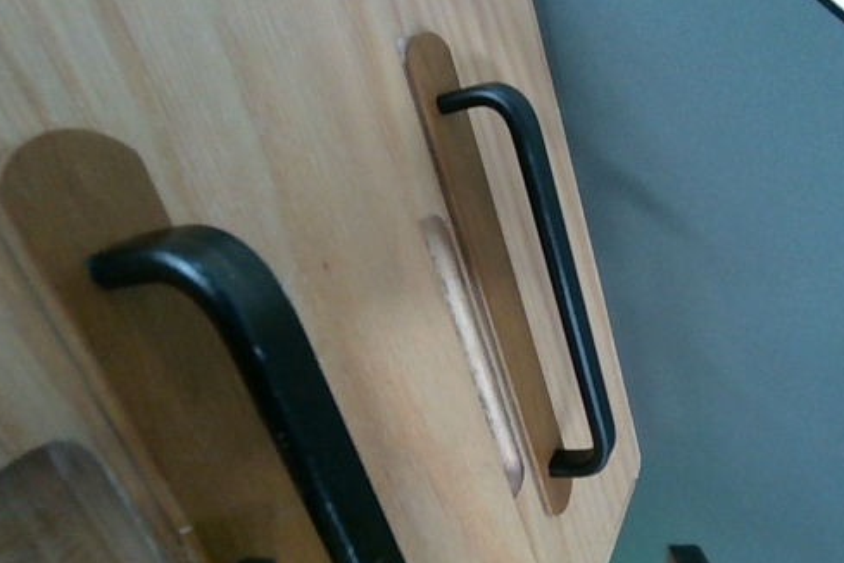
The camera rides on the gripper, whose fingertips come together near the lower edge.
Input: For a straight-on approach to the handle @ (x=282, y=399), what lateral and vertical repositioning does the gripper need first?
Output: Move 2.9 cm to the left and 4.6 cm up to align with the handle @ (x=282, y=399).
